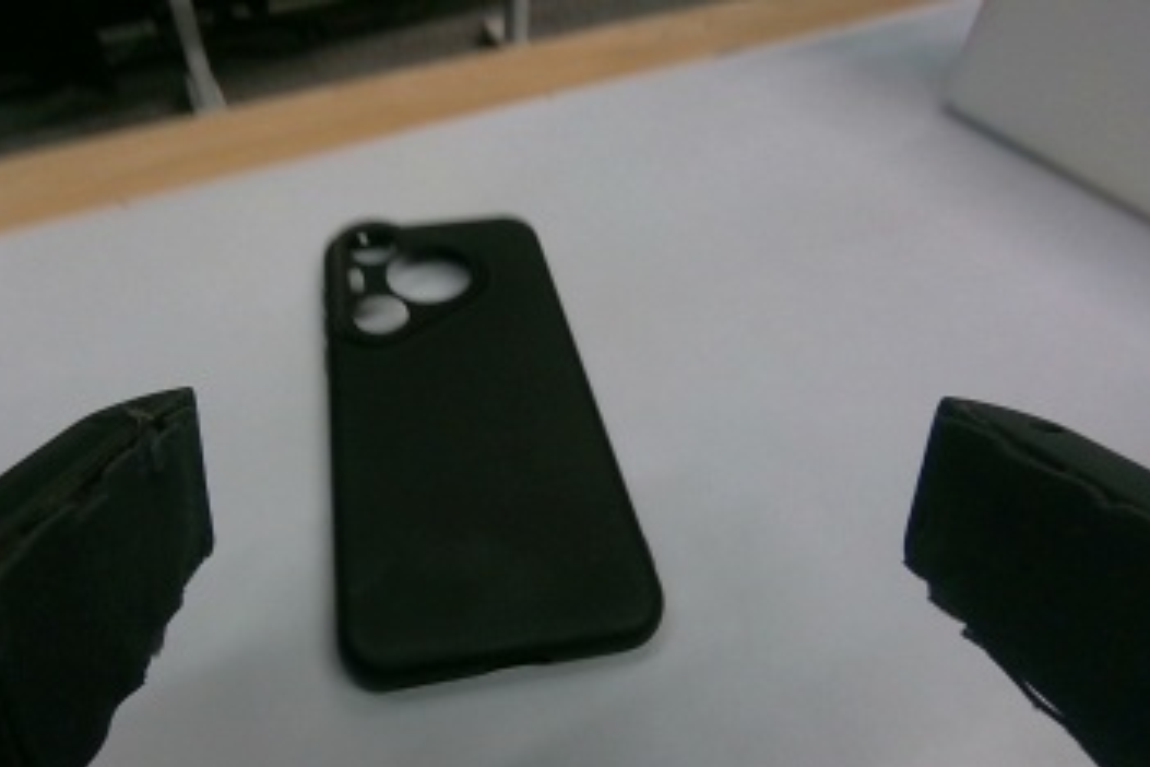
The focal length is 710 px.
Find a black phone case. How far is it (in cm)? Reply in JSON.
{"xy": [493, 555], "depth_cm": 17.4}
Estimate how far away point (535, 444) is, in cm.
19.6
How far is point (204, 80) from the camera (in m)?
1.496
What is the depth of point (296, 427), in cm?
21.1
